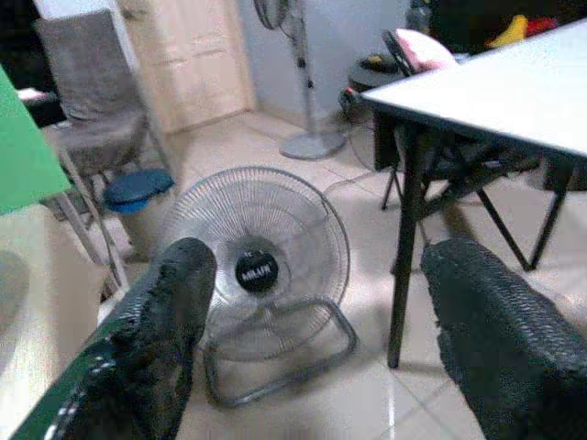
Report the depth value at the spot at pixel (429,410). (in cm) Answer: ~80.8 centimetres
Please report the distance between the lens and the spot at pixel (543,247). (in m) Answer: ~1.025 metres
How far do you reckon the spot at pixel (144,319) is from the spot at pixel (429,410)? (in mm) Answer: ~905 millimetres
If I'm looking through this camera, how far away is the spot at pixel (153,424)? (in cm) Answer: ~6.5 centimetres
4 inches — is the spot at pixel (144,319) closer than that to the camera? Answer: Yes
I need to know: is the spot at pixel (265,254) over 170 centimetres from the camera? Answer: No
